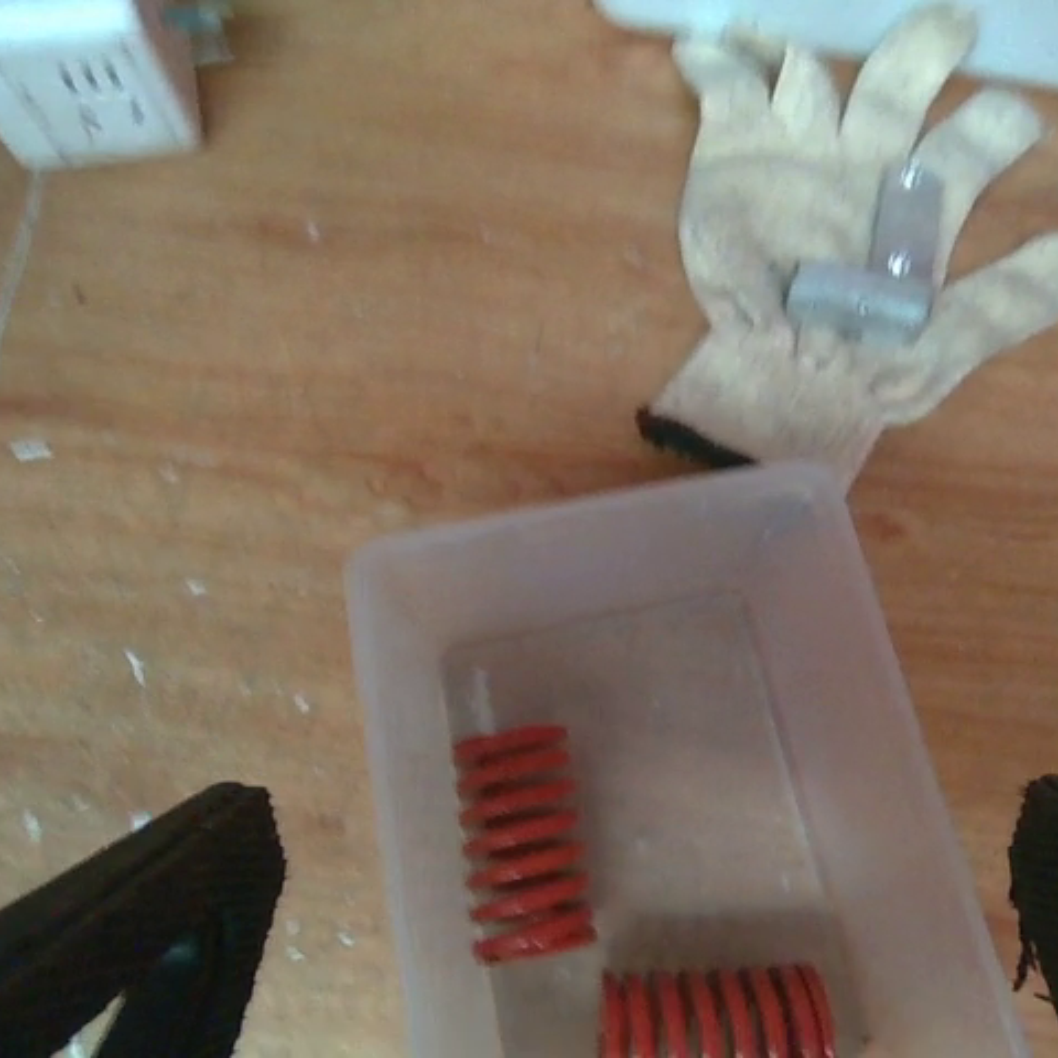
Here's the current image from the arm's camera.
* **measured depth of the work glove (centimeters):** 30.7
* **the work glove at x=785, y=166 to the small red spring at x=521, y=821 dist (centimeters):** 23.9
* **distance camera to the small red spring at x=521, y=821 (centimeters):** 20.3
